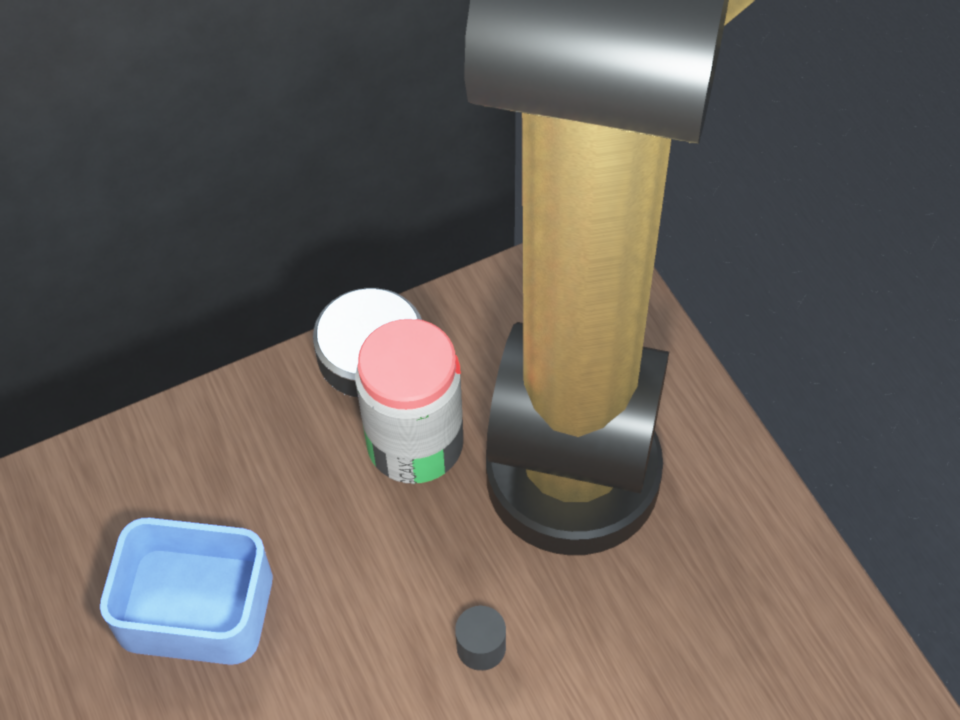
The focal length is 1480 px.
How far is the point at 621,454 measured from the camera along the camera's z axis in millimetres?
963

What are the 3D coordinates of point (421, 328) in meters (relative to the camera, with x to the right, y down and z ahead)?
(-0.041, -0.022, 1.026)

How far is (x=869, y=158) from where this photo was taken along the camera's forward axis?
205.4cm

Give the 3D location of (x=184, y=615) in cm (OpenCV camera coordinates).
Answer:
(-20.8, 18.0, 104.2)

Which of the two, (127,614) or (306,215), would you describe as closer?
(127,614)

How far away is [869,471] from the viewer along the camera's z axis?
1.794 m

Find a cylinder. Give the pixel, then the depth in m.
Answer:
(480, 638), 0.999 m

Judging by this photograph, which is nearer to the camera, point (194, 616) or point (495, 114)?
point (194, 616)

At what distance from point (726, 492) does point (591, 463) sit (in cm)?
16.2

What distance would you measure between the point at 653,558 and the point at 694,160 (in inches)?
43.00

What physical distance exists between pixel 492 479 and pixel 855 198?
1122mm

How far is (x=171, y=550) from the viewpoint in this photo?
1.066 meters

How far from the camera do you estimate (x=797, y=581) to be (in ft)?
3.452

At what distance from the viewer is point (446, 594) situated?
1051 mm

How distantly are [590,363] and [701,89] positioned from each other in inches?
10.93

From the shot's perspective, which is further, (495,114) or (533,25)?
(495,114)

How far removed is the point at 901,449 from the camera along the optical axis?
180.9 cm

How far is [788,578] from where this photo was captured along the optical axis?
3.456ft
